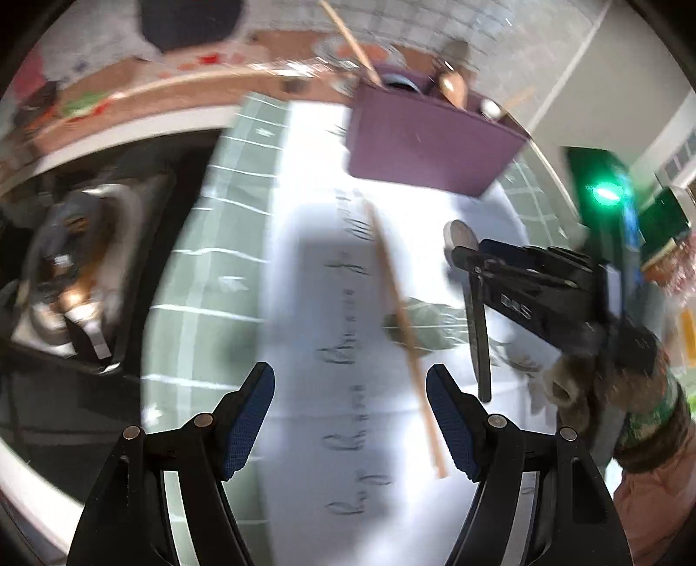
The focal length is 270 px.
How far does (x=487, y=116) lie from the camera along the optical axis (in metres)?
0.226

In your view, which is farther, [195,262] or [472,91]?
[472,91]

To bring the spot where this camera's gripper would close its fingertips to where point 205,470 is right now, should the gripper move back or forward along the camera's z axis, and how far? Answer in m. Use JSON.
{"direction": "back", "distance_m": 0.080}

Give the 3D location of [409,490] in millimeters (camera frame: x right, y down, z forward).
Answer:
(43, 138, 148)

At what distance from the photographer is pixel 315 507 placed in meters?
0.133

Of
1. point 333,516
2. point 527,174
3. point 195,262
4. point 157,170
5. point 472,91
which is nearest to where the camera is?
point 333,516

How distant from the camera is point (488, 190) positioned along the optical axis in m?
0.302

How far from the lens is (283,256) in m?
0.201

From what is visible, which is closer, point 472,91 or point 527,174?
point 472,91

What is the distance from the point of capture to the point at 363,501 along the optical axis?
0.141 meters

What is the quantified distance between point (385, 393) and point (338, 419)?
0.037 meters

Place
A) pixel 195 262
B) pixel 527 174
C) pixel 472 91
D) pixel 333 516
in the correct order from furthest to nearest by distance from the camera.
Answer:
1. pixel 527 174
2. pixel 472 91
3. pixel 195 262
4. pixel 333 516

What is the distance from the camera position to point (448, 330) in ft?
0.679

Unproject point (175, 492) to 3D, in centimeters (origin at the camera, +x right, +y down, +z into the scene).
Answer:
(-10.8, 12.3, 10.5)

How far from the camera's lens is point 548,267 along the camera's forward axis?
0.171m

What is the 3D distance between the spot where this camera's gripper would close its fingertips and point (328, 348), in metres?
0.053

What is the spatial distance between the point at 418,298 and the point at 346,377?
87 millimetres

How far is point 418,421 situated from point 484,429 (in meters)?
0.111

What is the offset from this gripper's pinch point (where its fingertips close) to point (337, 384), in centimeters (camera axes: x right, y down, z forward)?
(-0.7, 2.5, 4.1)

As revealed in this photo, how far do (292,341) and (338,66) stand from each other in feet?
1.120

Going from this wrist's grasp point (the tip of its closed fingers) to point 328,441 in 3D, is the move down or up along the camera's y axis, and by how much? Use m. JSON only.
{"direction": "down", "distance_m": 0.058}

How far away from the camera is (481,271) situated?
0.172m

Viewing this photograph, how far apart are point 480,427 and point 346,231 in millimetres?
186

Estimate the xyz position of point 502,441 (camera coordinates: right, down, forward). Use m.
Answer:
(0.045, 0.043, 0.060)

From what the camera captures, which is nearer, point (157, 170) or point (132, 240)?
point (132, 240)

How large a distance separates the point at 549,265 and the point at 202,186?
0.308 meters

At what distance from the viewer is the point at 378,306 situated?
8.01 inches
